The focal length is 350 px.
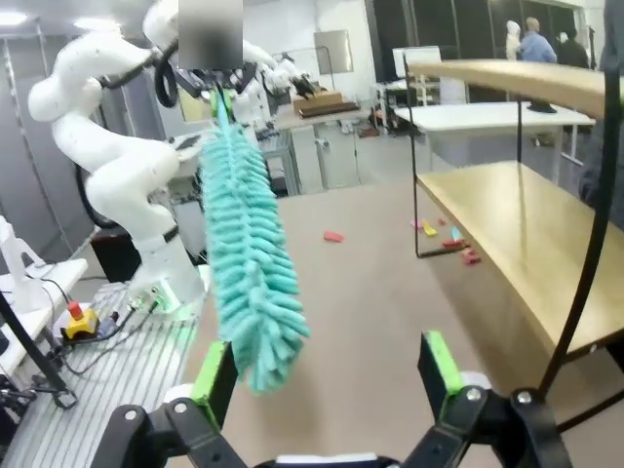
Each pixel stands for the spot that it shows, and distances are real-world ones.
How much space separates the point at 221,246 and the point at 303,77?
2159mm

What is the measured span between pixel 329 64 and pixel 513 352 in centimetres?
604.4

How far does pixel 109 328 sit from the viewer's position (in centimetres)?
79.4

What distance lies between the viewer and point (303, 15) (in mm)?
4971

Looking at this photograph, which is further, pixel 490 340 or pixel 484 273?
pixel 484 273

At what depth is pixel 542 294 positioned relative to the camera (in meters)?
0.258

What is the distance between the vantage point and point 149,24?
48.1cm

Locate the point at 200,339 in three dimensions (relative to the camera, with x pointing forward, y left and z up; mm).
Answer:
(528, 180, -155)

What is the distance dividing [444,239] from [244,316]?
52.6 cm

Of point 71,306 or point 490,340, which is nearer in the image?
point 490,340

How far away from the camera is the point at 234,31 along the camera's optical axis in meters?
0.465

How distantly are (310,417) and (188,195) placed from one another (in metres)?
2.418

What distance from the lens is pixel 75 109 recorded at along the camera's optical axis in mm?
592

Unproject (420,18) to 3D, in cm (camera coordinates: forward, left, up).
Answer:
(547.6, -204.1, 425.7)

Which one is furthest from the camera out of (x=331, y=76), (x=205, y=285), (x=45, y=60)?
(x=331, y=76)

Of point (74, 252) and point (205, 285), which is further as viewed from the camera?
point (74, 252)

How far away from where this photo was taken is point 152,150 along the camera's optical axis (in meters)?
0.737

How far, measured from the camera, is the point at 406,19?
5.443 meters

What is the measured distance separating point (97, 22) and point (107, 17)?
0.162m

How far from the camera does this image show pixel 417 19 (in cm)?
547.5

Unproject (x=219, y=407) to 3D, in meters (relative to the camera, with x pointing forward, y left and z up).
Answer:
(0.112, 0.033, -0.058)

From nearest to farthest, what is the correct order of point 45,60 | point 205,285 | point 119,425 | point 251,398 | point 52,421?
point 119,425 → point 251,398 → point 52,421 → point 205,285 → point 45,60

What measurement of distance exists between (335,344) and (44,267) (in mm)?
1039
